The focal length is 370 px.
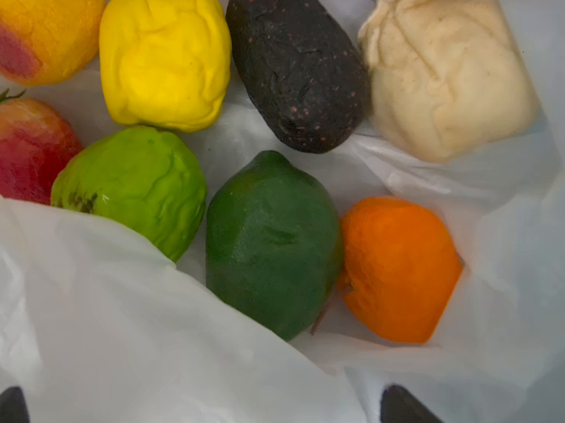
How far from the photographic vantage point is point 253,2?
173 millimetres

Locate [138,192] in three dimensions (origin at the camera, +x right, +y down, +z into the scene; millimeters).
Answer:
(-62, -8, 151)

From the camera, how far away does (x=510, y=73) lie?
0.18 m

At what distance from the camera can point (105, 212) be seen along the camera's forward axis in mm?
145

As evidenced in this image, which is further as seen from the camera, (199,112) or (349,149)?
(349,149)

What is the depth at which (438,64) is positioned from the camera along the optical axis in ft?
0.59

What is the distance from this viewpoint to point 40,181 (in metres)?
0.16

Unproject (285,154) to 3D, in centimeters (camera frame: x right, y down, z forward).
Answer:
(0.0, -3.1, 21.9)

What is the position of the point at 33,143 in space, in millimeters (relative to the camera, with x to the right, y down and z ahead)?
(-121, -31, 160)

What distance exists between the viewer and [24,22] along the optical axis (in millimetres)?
137

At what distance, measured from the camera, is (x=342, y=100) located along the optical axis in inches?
7.05

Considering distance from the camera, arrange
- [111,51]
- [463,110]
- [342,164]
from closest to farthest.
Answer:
[111,51] → [463,110] → [342,164]

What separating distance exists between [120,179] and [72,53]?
66 mm

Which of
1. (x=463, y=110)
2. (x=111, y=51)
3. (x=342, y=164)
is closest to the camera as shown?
(x=111, y=51)

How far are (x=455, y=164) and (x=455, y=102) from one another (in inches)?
2.02

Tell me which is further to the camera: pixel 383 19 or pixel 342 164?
pixel 342 164

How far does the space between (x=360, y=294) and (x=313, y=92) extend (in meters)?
0.09

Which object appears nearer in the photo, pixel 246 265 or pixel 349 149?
pixel 246 265

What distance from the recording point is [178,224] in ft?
0.54

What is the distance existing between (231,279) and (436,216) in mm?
104

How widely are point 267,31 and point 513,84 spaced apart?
0.352ft

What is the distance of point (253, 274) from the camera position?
0.17 meters

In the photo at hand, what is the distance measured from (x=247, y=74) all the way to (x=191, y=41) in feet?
0.11
